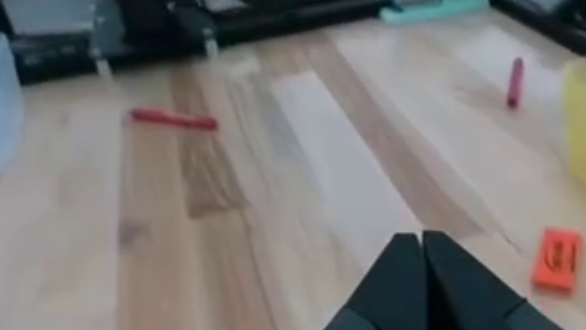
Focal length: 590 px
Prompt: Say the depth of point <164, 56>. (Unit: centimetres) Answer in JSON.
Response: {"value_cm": 61}

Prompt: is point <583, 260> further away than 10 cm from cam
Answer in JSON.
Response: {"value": true}

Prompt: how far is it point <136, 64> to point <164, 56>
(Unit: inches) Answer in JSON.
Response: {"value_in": 1}

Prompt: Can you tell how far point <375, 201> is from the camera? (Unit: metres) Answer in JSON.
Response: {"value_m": 0.37}

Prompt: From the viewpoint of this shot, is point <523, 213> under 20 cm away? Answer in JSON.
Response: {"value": false}

